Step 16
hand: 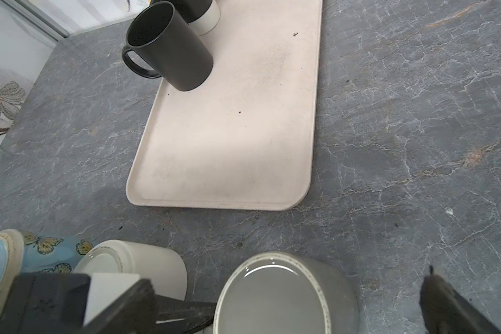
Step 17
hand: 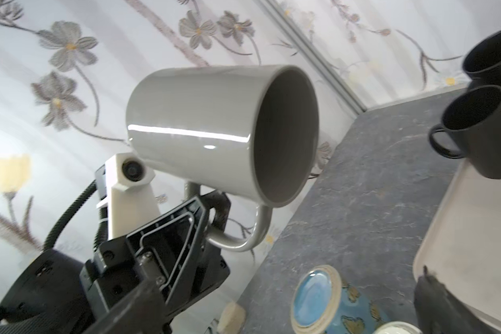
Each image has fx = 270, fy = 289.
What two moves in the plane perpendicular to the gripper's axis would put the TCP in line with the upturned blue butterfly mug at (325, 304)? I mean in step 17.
4.7 centimetres to the right / 21.1 centimetres down

